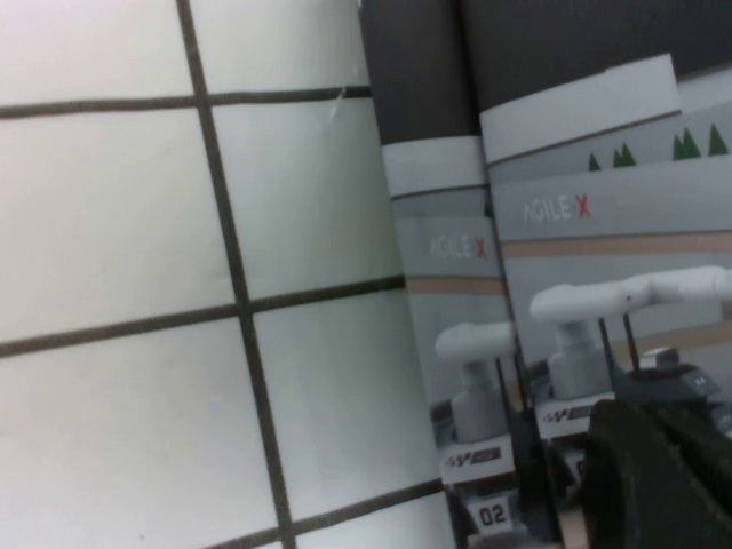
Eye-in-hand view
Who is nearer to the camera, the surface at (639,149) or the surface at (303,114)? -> surface at (639,149)
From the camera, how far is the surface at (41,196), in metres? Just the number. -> 0.148
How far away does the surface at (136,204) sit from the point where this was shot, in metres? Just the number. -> 0.155
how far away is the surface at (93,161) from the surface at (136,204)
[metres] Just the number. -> 0.013
